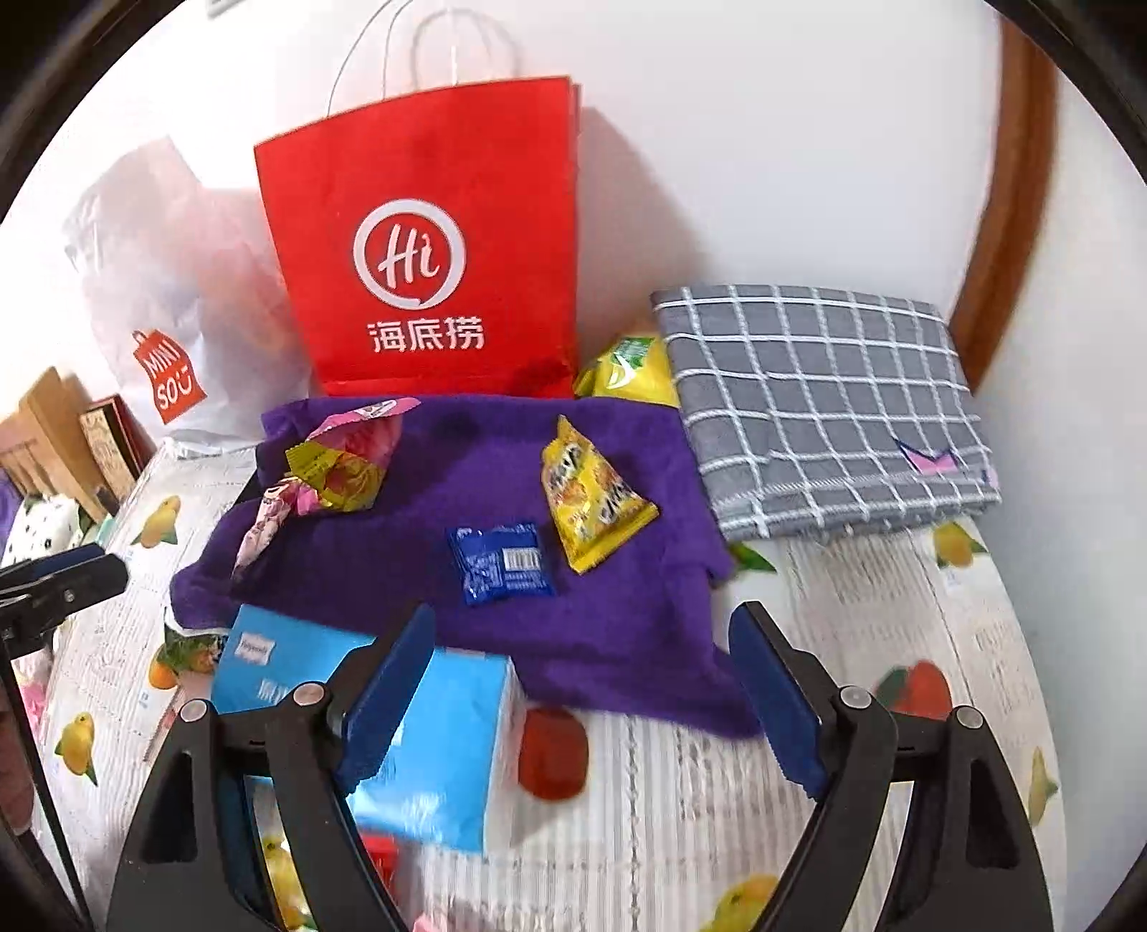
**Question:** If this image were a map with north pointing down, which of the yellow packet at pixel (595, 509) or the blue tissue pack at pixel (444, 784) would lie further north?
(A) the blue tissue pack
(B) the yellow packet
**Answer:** (A)

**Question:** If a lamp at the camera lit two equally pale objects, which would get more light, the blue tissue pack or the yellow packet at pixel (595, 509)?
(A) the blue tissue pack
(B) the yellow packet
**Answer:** (A)

